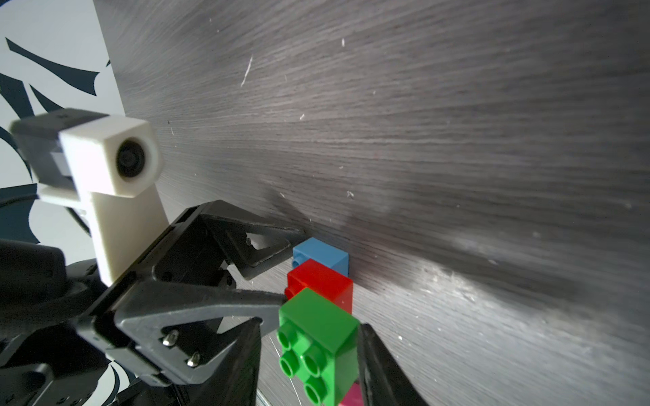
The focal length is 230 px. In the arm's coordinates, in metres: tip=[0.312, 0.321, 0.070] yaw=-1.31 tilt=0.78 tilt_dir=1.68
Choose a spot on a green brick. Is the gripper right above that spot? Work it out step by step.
Green brick: at (317, 332)
Going straight down, the gripper lands at: (381, 275)
Error right in the image ≈ 0.001 m
Error up in the image ≈ 0.004 m
Image right, in the arm's axes = (cos(yaw), sin(yaw)) = (cos(-1.31), sin(-1.31)) = (0.258, -0.966)
Image up, in the arm's axes = (-sin(yaw), cos(yaw)) = (0.966, 0.258)
Move = error right · image right + error up · image up = 0.001 · (0.258, -0.966) + 0.004 · (0.966, 0.258) = (0.004, 0.000) m
New position = tip + move = (0.312, 0.321) + (0.004, 0.000) = (0.316, 0.321) m
Distance to move = √(0.004² + 0.000²) = 0.004 m
Lined up (within 0.02 m)? 0.004 < 0.02, so yes
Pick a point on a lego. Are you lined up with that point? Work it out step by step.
Lego: at (312, 275)
Going straight down, the gripper lands at: (381, 275)
Error right in the image ≈ -0.023 m
Error up in the image ≈ 0.005 m
Image right, in the arm's axes = (cos(yaw), sin(yaw)) = (cos(-1.31), sin(-1.31)) = (0.258, -0.966)
Image up, in the arm's axes = (-sin(yaw), cos(yaw)) = (0.966, 0.258)
Move = error right · image right + error up · image up = -0.023 · (0.258, -0.966) + 0.005 · (0.966, 0.258) = (-0.001, 0.024) m
New position = tip + move = (0.312, 0.321) + (-0.001, 0.024) = (0.311, 0.345) m
Distance to move = √((-0.001)² + 0.024²) = 0.024 m
Lined up (within 0.02 m)? 0.024 ≥ 0.02, so no
